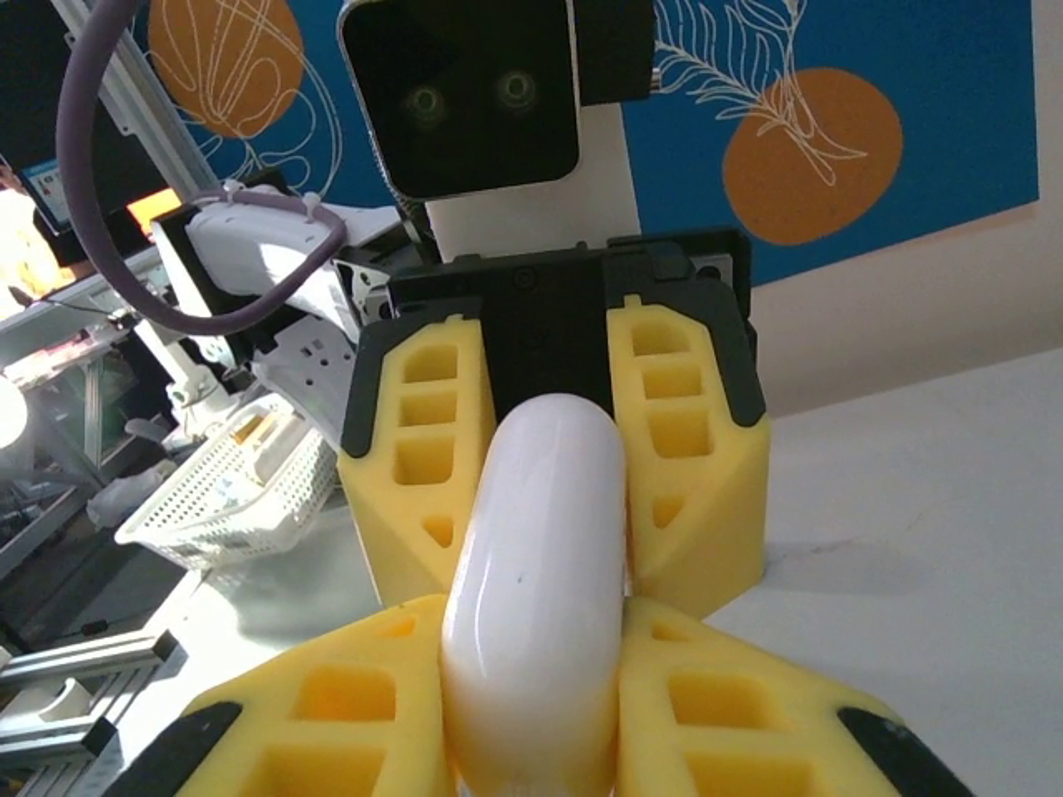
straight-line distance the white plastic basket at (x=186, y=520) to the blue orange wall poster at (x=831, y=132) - 0.90 m
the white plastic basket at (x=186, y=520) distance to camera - 0.89 m
